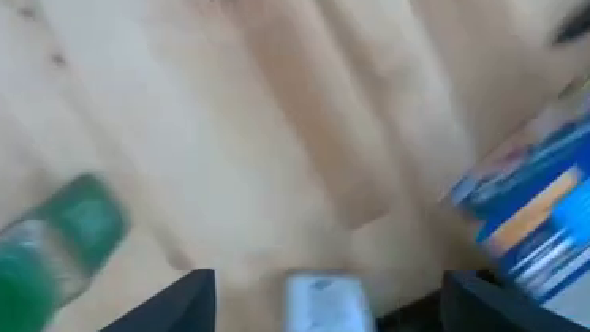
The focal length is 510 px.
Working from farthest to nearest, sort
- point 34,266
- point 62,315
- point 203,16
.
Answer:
point 62,315 → point 203,16 → point 34,266

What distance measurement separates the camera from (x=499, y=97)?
288mm

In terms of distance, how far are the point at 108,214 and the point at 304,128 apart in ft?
0.386

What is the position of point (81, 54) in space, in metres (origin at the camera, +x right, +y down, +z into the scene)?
(-0.115, -0.060, 0.277)

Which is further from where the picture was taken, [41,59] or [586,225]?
[41,59]

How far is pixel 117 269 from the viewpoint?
0.309m

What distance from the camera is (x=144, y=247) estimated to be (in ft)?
1.004

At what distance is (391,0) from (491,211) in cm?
12.0

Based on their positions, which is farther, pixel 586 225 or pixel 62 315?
pixel 62 315

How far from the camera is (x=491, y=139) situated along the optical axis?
0.294 m

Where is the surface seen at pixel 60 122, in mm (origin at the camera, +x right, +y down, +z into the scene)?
(-131, -24, 286)

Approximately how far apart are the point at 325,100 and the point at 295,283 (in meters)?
0.108

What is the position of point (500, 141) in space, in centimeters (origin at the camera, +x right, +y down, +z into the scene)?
(11.7, -1.4, 29.4)

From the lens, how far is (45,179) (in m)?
0.294

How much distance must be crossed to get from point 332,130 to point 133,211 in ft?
0.414

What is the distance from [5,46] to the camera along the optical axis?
0.275m

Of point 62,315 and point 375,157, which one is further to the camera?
point 62,315

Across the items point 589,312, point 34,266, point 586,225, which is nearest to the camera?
point 34,266

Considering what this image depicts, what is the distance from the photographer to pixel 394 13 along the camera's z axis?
27.6cm

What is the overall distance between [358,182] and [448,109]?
0.064 metres

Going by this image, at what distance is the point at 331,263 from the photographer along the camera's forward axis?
1.022ft

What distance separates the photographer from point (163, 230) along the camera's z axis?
0.995ft

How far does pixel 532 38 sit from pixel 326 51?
11.0cm
